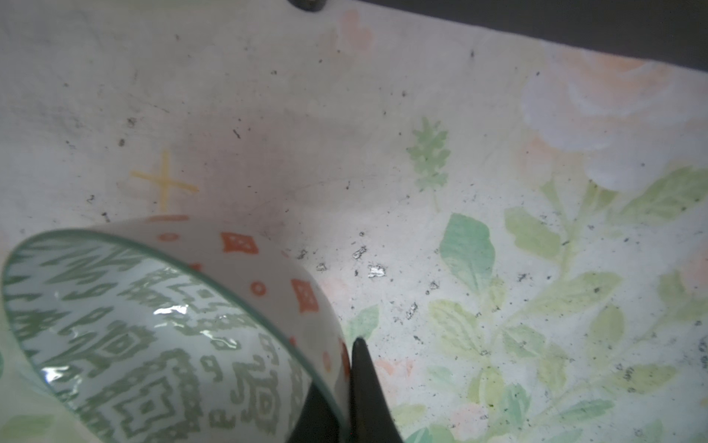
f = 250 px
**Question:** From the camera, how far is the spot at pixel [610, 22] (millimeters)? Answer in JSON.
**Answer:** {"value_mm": 115}

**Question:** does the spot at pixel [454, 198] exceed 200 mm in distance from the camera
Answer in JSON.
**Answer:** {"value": false}

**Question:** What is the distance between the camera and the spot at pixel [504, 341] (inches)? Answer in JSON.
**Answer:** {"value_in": 7.0}

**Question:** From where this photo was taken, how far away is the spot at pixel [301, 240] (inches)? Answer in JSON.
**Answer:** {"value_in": 5.7}

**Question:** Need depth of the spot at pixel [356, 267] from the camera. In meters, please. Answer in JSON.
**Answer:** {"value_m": 0.152}

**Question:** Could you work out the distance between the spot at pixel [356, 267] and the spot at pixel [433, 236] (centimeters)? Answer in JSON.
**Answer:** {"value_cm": 4.8}

